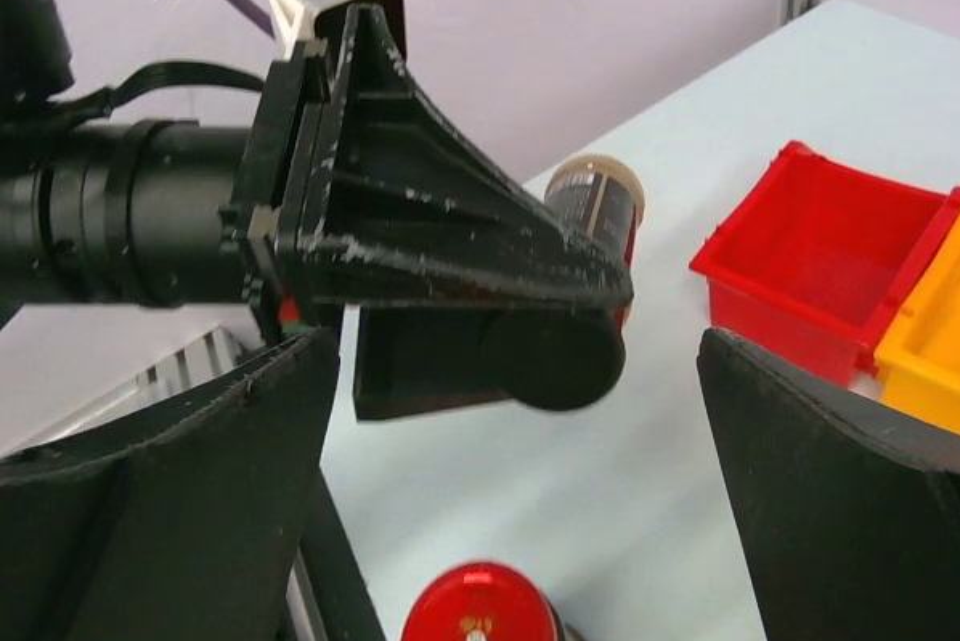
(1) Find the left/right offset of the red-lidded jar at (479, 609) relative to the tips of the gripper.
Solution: left 0.016 m
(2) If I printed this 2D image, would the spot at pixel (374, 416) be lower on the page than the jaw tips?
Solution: yes
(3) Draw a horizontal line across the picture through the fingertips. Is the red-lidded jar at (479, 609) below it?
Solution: yes
